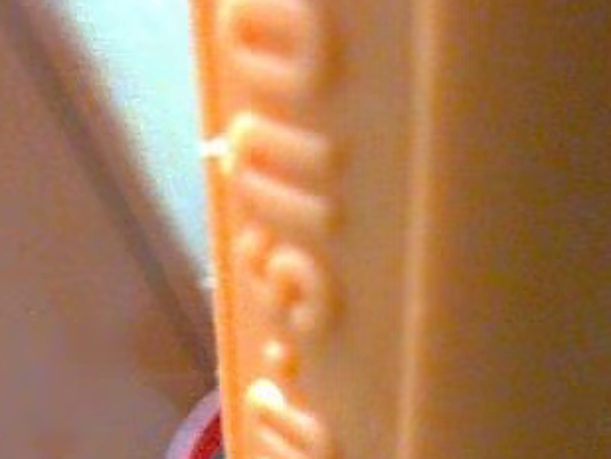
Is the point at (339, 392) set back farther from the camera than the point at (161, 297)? nope
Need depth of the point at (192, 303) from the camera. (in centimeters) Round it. 85 cm
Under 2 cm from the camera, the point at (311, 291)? nope
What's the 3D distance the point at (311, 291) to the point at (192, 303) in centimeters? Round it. 81 cm
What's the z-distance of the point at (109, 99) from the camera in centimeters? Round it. 73 cm
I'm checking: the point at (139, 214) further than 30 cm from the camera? yep
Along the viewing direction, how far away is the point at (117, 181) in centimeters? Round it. 76 cm
